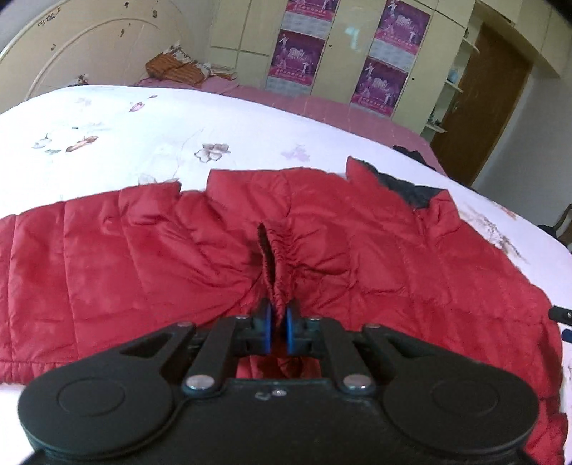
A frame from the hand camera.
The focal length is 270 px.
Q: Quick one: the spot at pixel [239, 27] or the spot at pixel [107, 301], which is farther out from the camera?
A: The spot at pixel [239, 27].
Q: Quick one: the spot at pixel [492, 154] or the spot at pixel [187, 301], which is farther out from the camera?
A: The spot at pixel [492, 154].
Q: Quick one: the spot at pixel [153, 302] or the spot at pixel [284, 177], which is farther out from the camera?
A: The spot at pixel [284, 177].
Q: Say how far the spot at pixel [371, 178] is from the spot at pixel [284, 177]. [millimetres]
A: 111 mm.
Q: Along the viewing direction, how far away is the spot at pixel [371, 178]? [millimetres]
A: 301 mm.
